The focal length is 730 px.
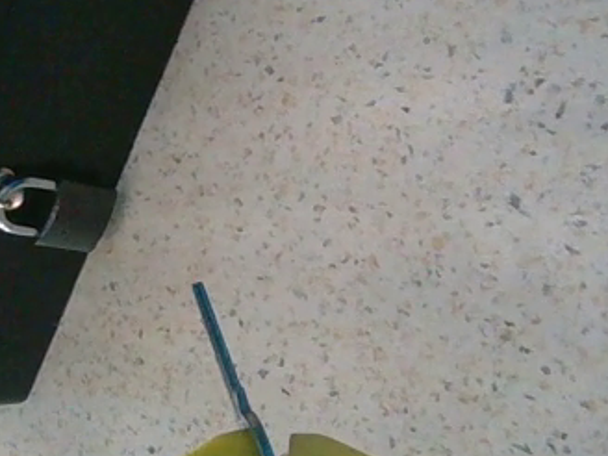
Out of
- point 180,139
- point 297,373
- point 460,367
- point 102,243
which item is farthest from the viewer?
point 102,243

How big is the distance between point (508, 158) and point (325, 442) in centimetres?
14.4

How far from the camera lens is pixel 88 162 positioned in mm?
312

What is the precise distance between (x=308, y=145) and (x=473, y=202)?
68mm

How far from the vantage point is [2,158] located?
0.282 meters

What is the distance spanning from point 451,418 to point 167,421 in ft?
0.419

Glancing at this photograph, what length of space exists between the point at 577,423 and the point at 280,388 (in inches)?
4.05

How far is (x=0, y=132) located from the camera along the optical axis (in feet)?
0.905

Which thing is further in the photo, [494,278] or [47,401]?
[47,401]

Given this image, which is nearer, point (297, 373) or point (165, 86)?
point (297, 373)

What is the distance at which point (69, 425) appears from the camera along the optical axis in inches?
13.30

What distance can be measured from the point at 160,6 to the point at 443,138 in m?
0.141

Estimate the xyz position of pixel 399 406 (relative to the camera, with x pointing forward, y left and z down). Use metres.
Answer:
(0.229, -0.029, 0.055)

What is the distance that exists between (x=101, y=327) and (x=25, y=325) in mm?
38

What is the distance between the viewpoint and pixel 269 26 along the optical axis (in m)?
0.278

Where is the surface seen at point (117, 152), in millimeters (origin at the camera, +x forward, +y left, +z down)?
(321, 84, -34)

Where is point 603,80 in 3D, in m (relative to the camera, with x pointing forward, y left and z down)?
(0.198, -0.080, -0.040)

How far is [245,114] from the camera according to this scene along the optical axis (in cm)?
28.2

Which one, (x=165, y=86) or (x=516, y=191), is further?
(x=165, y=86)

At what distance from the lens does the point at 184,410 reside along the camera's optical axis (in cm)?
28.9

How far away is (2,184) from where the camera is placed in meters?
0.285

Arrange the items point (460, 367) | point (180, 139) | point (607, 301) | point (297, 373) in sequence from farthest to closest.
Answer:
point (180, 139) → point (297, 373) → point (460, 367) → point (607, 301)

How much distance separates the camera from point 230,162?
28.5cm
